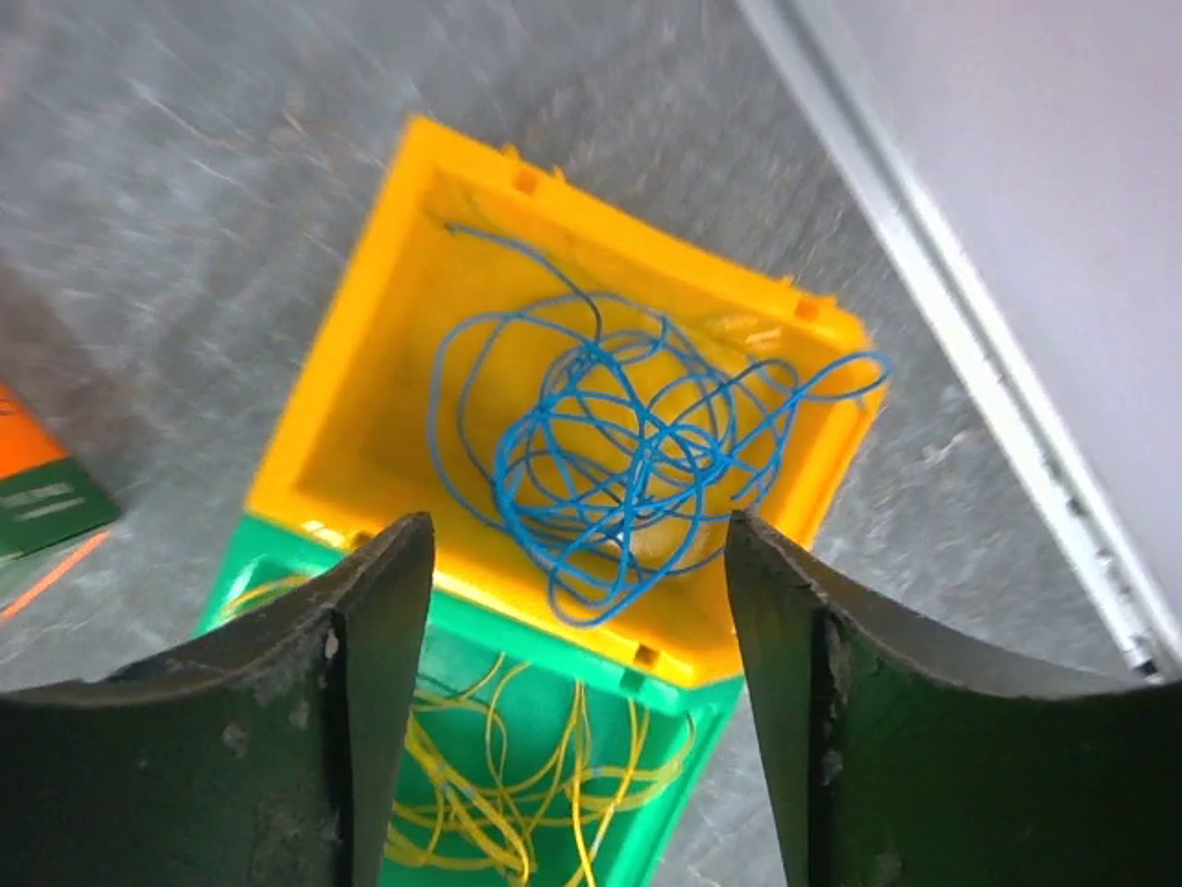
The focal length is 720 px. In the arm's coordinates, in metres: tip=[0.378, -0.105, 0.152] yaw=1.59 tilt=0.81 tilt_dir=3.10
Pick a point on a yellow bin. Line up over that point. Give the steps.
Yellow bin: pixel (346, 470)
Where the gripper would land: (556, 466)
Error right in the image ≈ -0.073 m
Error up in the image ≈ 0.002 m
Image right, in the arm's axes = (cos(yaw), sin(yaw)) = (cos(1.59), sin(1.59)) = (-0.019, 1.000)
Image up, in the arm's axes = (-sin(yaw), cos(yaw)) = (-1.000, -0.019)
Move = error right · image right + error up · image up = -0.073 · (-0.019, 1.000) + 0.002 · (-1.000, -0.019) = (-0.001, -0.073) m
Target = tip + move = (0.378, -0.105) + (-0.001, -0.073) = (0.377, -0.178) m
Length of the move = √((-0.001)² + (-0.073)²) = 0.073 m
Lined up already (within 0.02 m)? 0.073 ≥ 0.02, so no
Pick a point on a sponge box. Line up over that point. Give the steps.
Sponge box: pixel (50, 503)
Where the gripper would land: (556, 466)
Error right in the image ≈ -0.172 m
Error up in the image ≈ -0.007 m
Image right, in the arm's axes = (cos(yaw), sin(yaw)) = (cos(1.59), sin(1.59)) = (-0.019, 1.000)
Image up, in the arm's axes = (-sin(yaw), cos(yaw)) = (-1.000, -0.019)
Move = error right · image right + error up · image up = -0.172 · (-0.019, 1.000) + (-0.007) · (-1.000, -0.019) = (0.010, -0.172) m
Target = tip + move = (0.378, -0.105) + (0.010, -0.172) = (0.388, -0.277) m
Length of the move = √(0.010² + (-0.172)²) = 0.172 m
Lined up already (within 0.02 m)? 0.172 ≥ 0.02, so no
